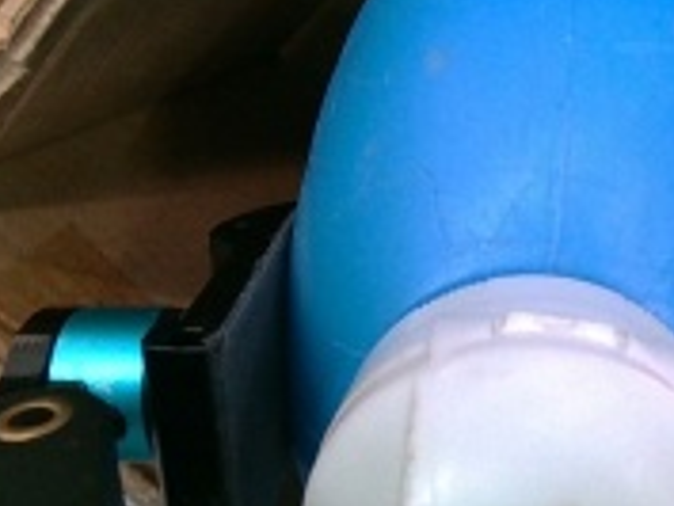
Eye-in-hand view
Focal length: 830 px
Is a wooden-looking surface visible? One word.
Yes
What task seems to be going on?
The gripper seems to be grasping or handling a blue container with a white cap.
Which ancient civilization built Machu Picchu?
The Inca
Quick check: how far is the spot at (535, 207) from the blue bottle near (561, 135)? Use cm. Digits only.
0.8
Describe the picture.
A close-up shows a smooth blue container with a white cap beside a black mechanical part with a shiny turquoise piece, with brown wood-like surfaces behind.
What distance separates the spot at (500, 180) from the camera? Use cm. Digits only.
8.1
